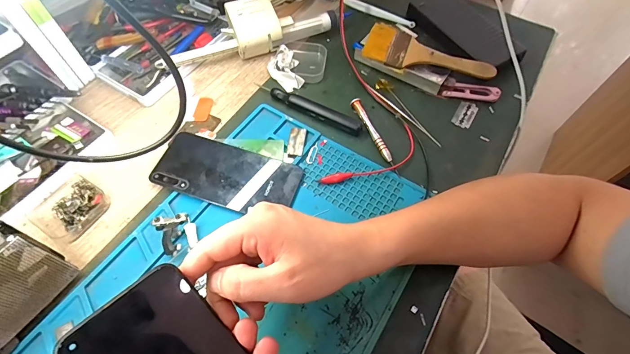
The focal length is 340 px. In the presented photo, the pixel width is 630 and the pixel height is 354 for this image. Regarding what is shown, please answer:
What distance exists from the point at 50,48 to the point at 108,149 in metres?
0.13

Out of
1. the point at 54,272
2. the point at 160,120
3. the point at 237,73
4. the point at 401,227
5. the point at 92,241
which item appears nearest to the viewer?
the point at 401,227

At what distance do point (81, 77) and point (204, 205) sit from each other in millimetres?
259

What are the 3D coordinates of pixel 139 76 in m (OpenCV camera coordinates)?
(-0.235, -0.135, 0.454)

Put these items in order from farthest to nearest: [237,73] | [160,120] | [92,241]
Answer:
[237,73], [160,120], [92,241]

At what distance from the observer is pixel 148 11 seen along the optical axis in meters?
0.45

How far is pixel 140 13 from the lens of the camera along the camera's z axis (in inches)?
18.01

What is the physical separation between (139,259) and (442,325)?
17.81 inches

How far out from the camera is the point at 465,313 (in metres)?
0.53

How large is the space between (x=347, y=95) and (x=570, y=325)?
3.397ft

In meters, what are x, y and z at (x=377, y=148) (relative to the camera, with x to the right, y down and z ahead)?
(0.073, -0.033, 0.394)

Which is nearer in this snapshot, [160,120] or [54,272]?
[54,272]

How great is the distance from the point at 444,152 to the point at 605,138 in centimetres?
97.6

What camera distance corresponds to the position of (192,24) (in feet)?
1.60

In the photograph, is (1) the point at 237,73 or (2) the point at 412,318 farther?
(1) the point at 237,73

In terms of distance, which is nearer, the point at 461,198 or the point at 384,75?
the point at 461,198

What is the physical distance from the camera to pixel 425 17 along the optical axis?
1.621 ft

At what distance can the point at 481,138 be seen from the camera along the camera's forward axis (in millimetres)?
404

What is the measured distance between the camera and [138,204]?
361mm

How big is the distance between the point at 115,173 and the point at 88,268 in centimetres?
10.5

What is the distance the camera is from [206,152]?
0.38 metres

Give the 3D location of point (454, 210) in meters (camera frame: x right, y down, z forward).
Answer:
(0.116, 0.027, 0.281)

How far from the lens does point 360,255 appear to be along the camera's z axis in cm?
24.3
